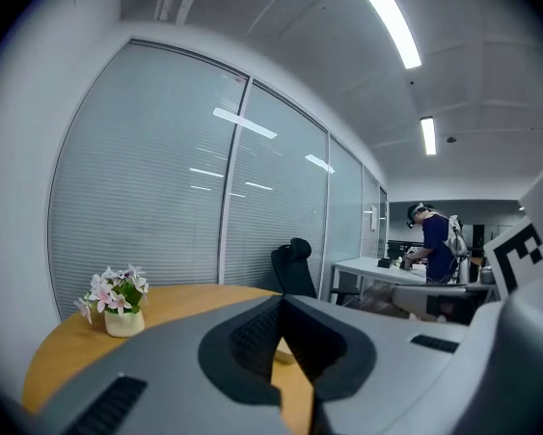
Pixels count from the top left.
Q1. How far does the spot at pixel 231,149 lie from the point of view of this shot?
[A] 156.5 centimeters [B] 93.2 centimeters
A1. B

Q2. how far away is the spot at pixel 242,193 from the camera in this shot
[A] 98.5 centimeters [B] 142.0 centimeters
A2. A

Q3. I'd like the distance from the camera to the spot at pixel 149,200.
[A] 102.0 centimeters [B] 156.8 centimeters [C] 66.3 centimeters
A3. C

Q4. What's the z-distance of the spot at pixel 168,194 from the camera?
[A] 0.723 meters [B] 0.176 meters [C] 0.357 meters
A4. A

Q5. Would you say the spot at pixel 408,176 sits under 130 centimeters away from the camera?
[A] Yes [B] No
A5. B

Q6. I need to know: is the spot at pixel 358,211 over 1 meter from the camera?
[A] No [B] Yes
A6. B

